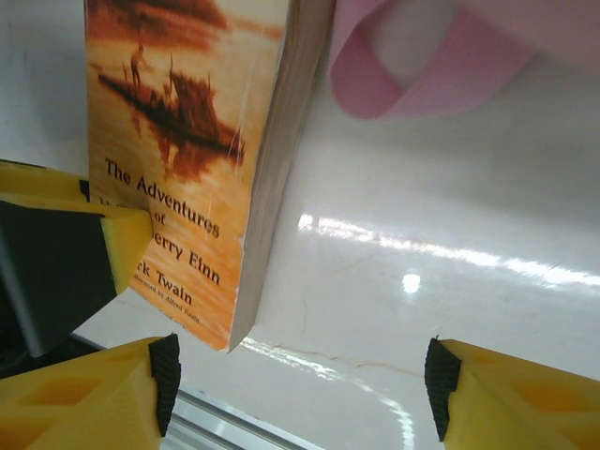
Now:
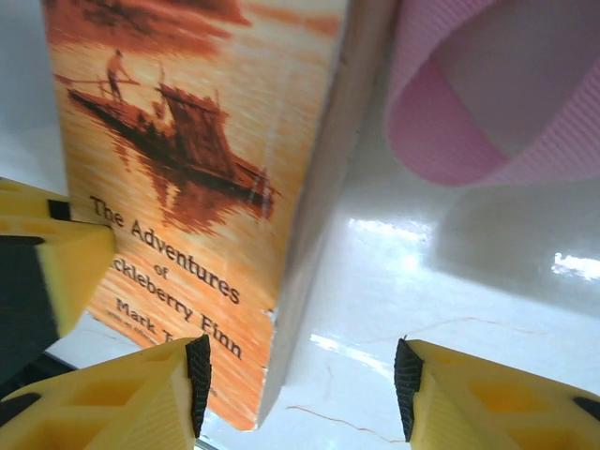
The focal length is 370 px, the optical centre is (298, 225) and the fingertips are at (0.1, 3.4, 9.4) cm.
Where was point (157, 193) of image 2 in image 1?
[162, 153]
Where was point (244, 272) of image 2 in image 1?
[223, 210]
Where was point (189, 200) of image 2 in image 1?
[186, 157]
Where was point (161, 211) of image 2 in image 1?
[164, 168]
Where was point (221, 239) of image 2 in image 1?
[207, 185]
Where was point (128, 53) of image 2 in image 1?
[148, 48]
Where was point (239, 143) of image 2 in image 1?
[223, 112]
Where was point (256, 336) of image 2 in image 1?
[230, 261]
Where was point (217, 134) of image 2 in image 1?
[208, 106]
